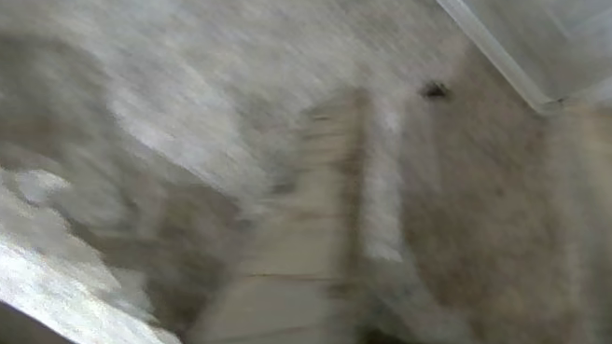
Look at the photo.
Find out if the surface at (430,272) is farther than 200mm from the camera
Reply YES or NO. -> YES.
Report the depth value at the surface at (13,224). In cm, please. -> 61.5cm.
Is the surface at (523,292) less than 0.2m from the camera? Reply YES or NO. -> NO.
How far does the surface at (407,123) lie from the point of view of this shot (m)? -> 0.311m.
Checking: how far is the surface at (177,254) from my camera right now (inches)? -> 20.6in.
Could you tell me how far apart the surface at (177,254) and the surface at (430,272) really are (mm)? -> 226mm.
